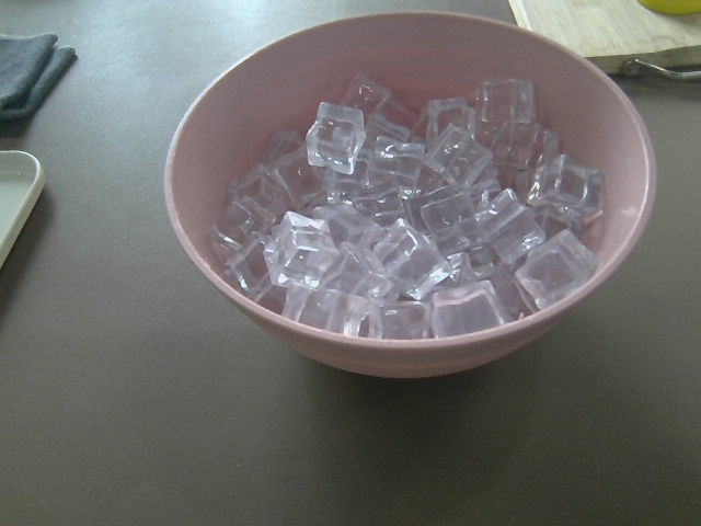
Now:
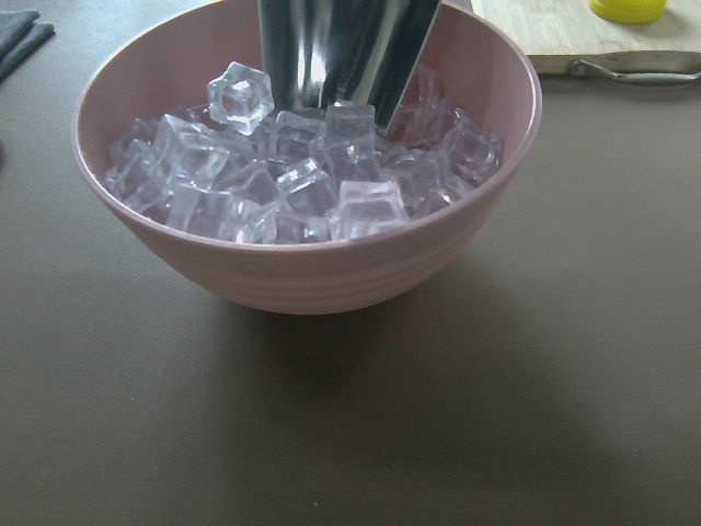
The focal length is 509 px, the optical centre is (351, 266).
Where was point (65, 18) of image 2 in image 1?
[83, 38]
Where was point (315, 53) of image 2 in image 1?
moved
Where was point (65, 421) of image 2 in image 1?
[175, 492]
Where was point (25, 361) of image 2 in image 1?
[122, 429]
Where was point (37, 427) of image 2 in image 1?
[149, 501]
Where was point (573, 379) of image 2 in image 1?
[675, 415]
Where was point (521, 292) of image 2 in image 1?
[610, 323]
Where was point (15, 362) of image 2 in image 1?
[112, 431]
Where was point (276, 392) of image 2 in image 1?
[382, 448]
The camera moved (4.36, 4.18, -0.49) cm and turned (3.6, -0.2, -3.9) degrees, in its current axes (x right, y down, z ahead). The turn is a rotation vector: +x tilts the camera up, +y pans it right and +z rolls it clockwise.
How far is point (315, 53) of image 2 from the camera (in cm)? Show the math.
Match in image 1: it moved, so can't triangulate
Depth by eye: about 24.9 cm
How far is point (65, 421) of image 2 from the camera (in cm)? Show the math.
Match in image 1: (175, 492)
Lens distortion: small
Without the rotation = (175, 492) rotated by (-3.6, 0.2, 3.9) degrees = (155, 518)
Shift in y = 518 - 421 = 97 px
Pixels from centre = 518 - 266 = 252 px
Depth = (focal length * move down - pixels from centre * move ahead) / shift = (509 * 4.18 - 252 * (-0.49)) / 97 = (2127.62 - (-123.48)) / 97 = 2251.1 / 97 = 23.2 cm
